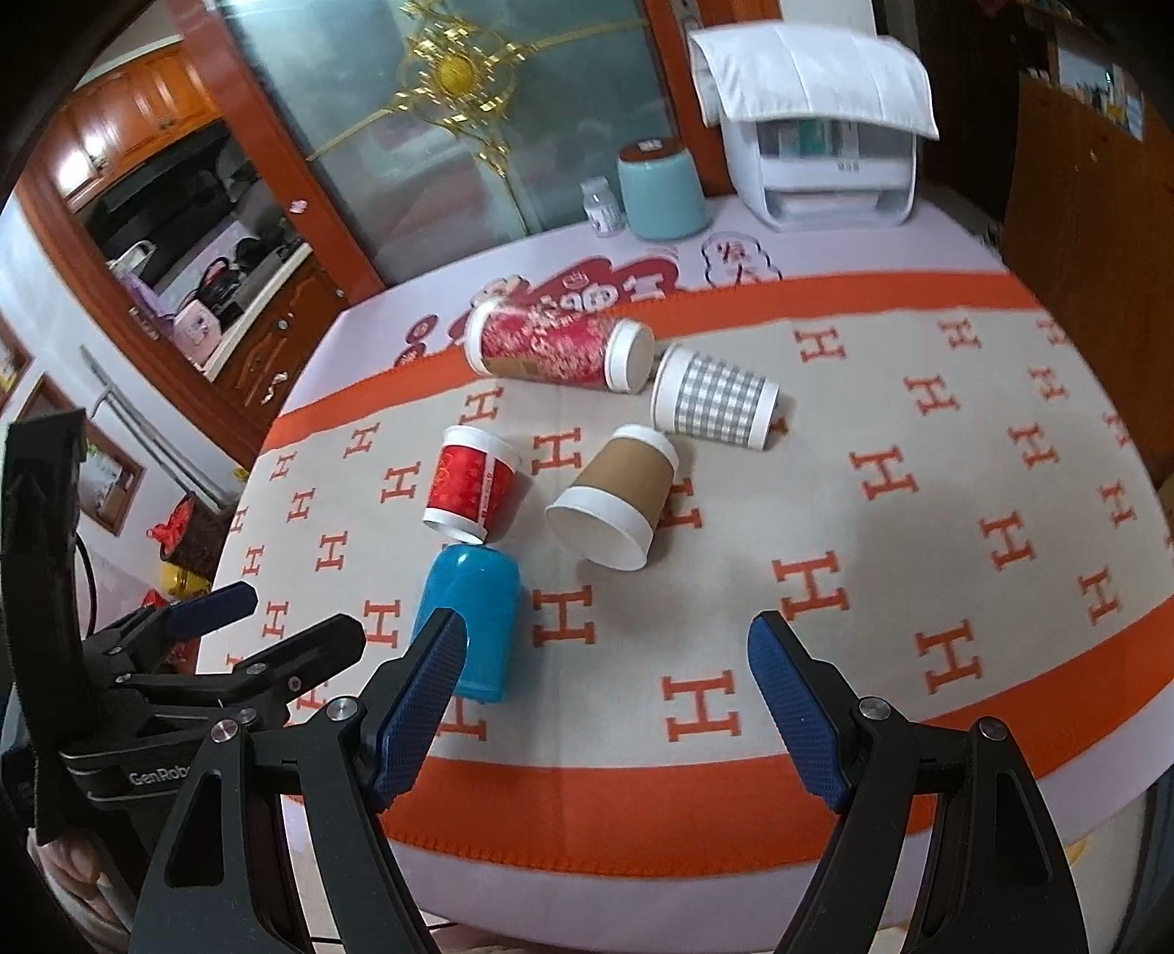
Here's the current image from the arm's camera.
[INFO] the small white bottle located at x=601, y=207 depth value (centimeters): 56.9
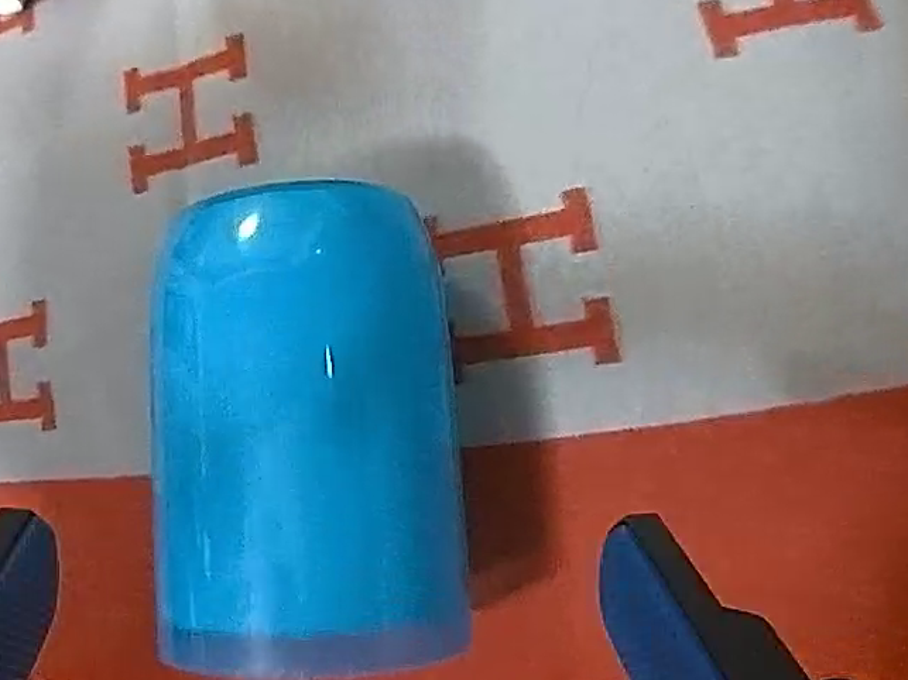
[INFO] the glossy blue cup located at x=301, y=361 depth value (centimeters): 17.7
